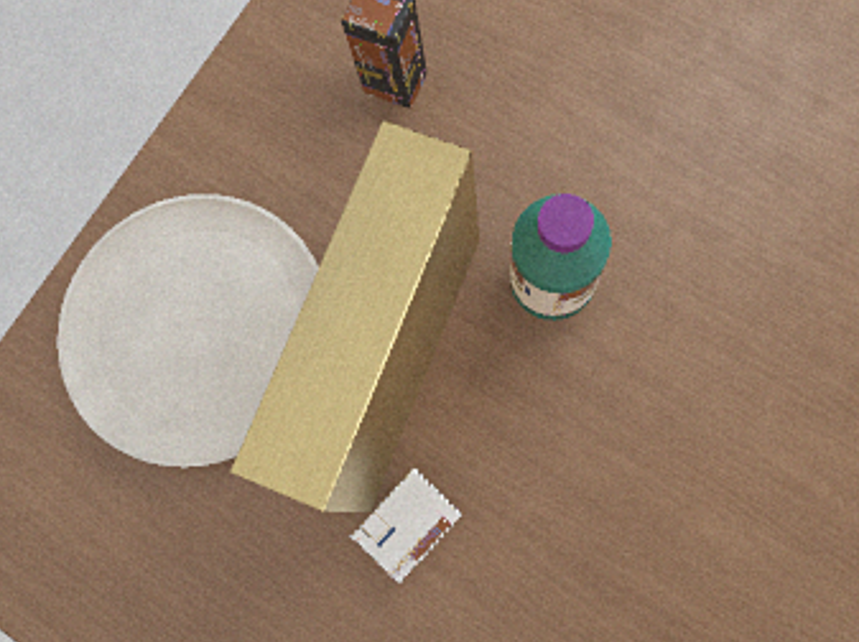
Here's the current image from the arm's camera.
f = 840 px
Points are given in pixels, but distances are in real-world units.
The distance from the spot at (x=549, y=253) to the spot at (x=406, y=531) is 19.5 centimeters.
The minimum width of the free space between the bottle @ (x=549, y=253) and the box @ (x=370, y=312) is 2.7 centimeters.
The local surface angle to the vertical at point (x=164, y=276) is 90°.
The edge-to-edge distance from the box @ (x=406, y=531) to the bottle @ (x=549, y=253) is 13.0 centimeters.
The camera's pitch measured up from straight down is 14°.
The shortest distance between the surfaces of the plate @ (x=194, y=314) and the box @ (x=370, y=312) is 1.3 centimeters.
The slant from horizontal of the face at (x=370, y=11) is 0°.
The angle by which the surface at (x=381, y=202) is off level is 0°.
